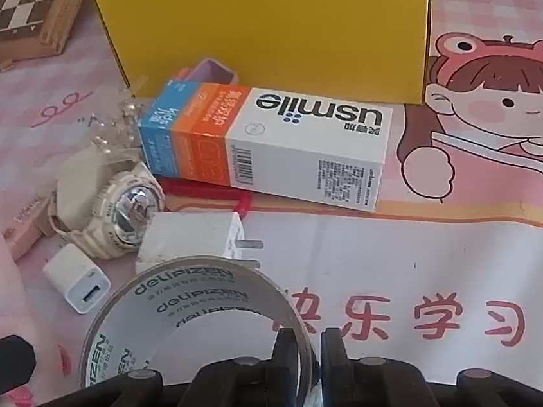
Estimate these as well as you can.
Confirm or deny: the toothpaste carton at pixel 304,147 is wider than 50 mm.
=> yes
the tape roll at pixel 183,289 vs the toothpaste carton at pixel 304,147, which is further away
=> the toothpaste carton
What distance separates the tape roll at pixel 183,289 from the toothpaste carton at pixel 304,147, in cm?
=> about 12.4 cm
